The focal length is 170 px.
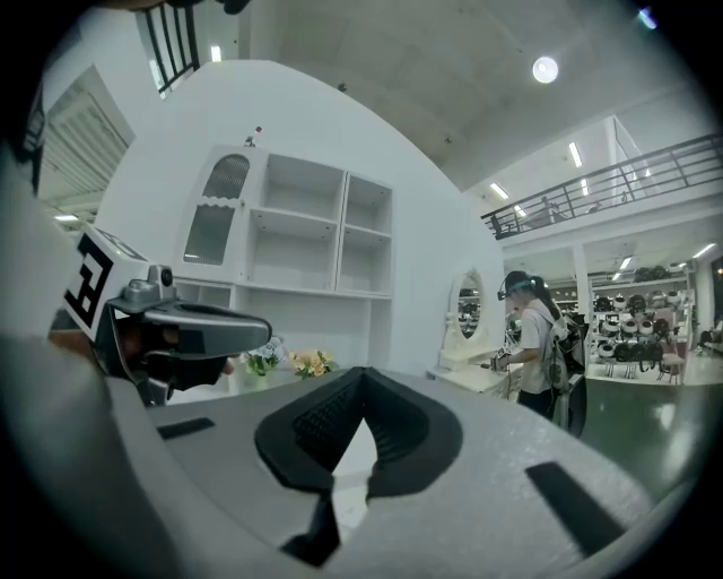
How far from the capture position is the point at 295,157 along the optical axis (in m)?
0.699

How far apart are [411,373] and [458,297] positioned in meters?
0.717

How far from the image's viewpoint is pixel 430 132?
346.1cm

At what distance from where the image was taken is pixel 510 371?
0.993 metres

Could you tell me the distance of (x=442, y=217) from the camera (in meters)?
1.412

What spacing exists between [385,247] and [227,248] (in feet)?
2.453

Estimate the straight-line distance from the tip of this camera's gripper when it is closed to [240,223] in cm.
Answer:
74.8

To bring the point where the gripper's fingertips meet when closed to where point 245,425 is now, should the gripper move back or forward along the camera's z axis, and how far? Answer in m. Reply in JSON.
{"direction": "back", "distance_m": 0.066}

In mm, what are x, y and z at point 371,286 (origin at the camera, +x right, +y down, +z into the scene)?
(41, 13, 1043)

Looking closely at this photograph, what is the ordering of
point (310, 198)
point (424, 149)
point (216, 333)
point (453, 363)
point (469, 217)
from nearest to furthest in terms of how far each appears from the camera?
point (216, 333), point (310, 198), point (453, 363), point (469, 217), point (424, 149)

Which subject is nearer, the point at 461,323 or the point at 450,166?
the point at 461,323

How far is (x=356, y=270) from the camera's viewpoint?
1.041m

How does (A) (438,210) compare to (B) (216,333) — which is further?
(A) (438,210)

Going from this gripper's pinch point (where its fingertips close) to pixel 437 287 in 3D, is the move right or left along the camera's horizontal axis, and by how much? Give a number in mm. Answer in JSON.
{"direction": "right", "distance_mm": 593}

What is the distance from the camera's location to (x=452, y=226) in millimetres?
1465

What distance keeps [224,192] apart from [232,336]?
2.593 feet

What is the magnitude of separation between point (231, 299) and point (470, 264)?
5.979 ft

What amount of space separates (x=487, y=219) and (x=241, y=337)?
542.3 cm

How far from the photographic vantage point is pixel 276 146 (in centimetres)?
82.8

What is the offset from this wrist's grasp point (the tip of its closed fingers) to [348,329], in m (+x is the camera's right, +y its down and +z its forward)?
(-0.088, 0.217, 0.890)

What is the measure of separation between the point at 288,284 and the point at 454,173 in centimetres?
568.6

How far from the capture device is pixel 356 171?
107.0 centimetres

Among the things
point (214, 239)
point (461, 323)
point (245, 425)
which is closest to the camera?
point (245, 425)

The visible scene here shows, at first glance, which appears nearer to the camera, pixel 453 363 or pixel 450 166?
pixel 453 363

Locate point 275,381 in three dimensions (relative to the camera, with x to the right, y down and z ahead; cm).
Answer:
(-47.9, 52.2, 78.4)

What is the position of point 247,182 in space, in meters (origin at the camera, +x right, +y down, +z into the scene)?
(-0.508, -0.445, 0.595)

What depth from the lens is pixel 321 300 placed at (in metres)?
0.949
